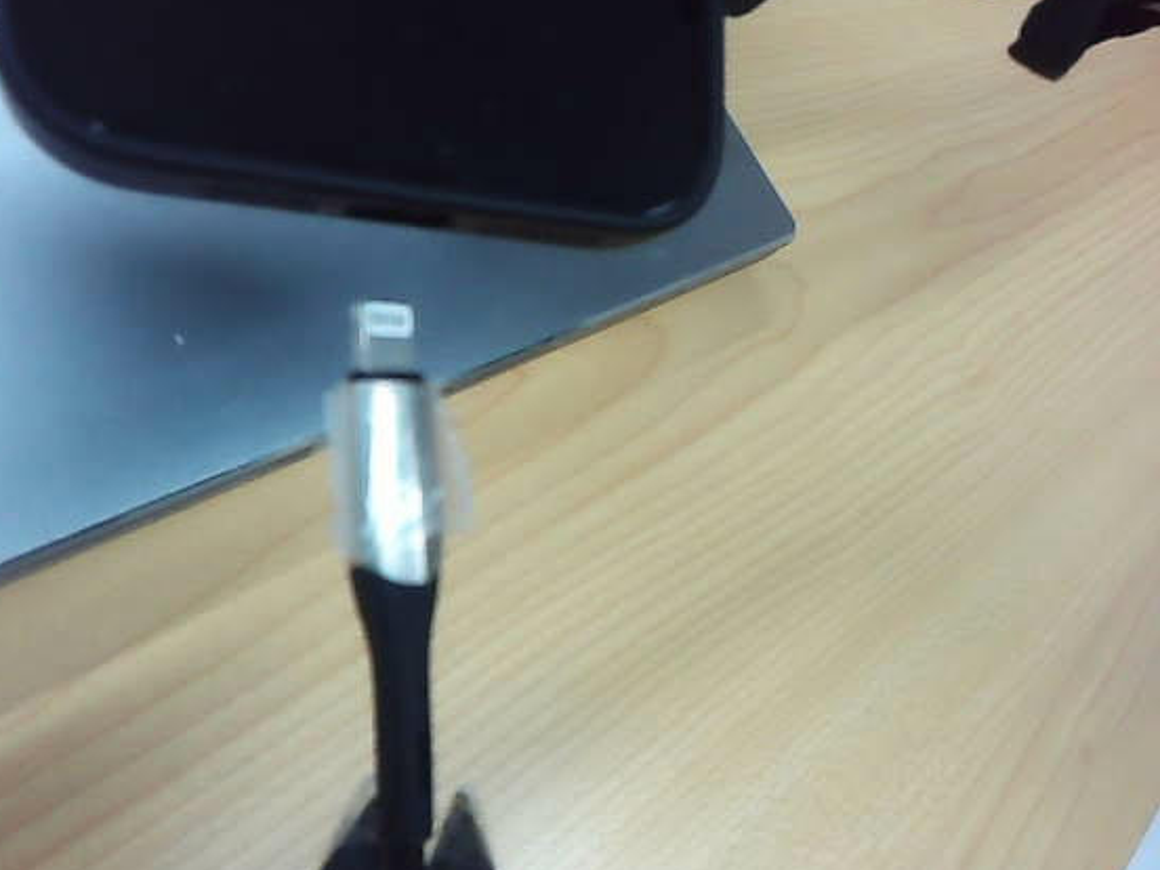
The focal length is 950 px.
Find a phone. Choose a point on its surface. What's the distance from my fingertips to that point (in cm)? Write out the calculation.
Where the fingertips would meet: at (414, 830), depth ~ 9.5 cm
Phone: at (515, 87), depth ~ 10.4 cm
Forward = object depth - fingertip depth = 10.4 - 9.5 = 0.9 cm
Right of the fingertips ~ 1.0 cm
Down from the fingertips ~ -7.7 cm
Total distance = sqrt(forward**2 + right**2 + down**2) = sqrt(0.9**2 + 1.0**2 + (-7.7)**2) = 7.8 cm
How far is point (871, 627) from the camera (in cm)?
25.1
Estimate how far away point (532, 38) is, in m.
0.10
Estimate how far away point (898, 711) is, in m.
0.24
